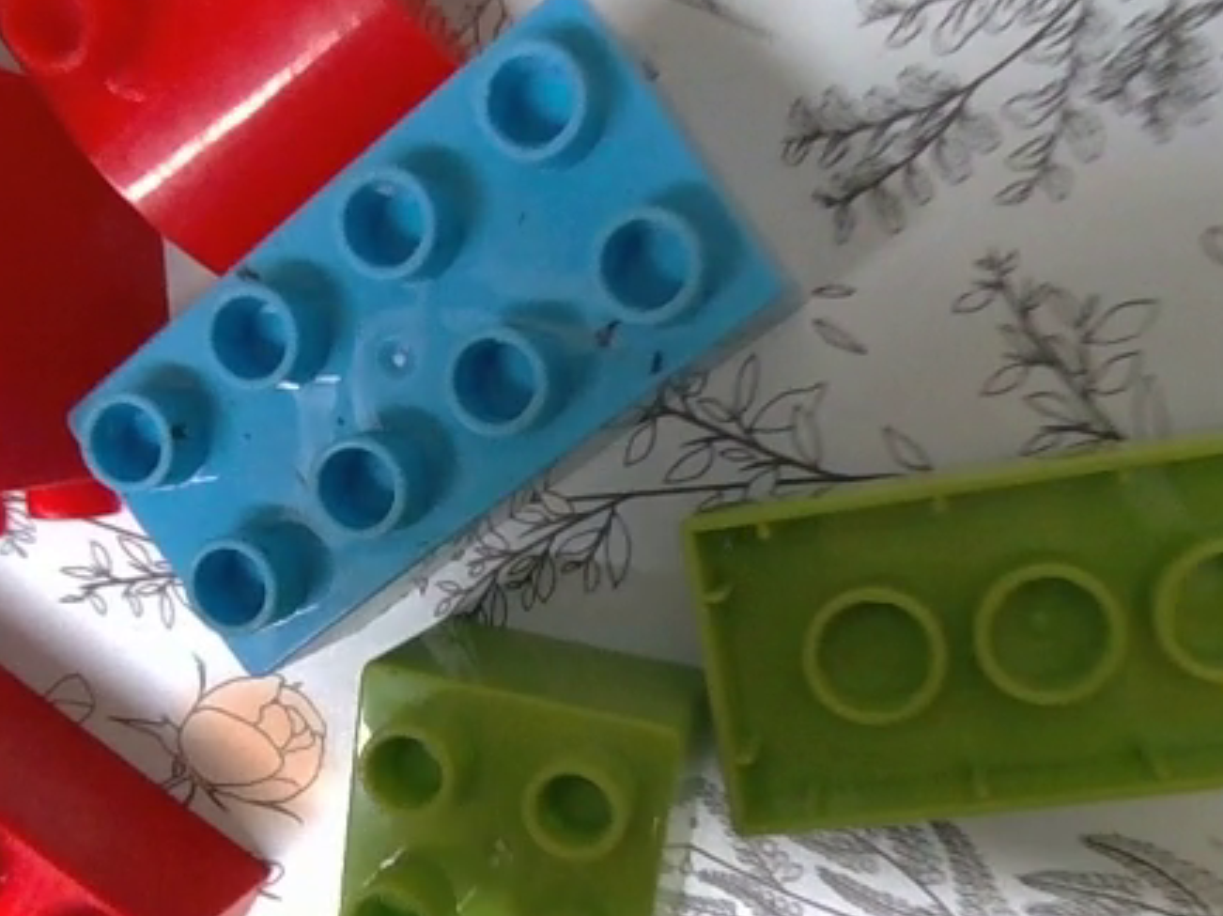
is the blue lego located at (429, 336) down or up from the small lime green lego located at (514, 827) in the photo? pick one
A) down
B) up
B

Would the robot find the blue lego located at (429, 336) narrow enough for its fingers, which open to 0.02 meters?
A) Yes
B) No
B

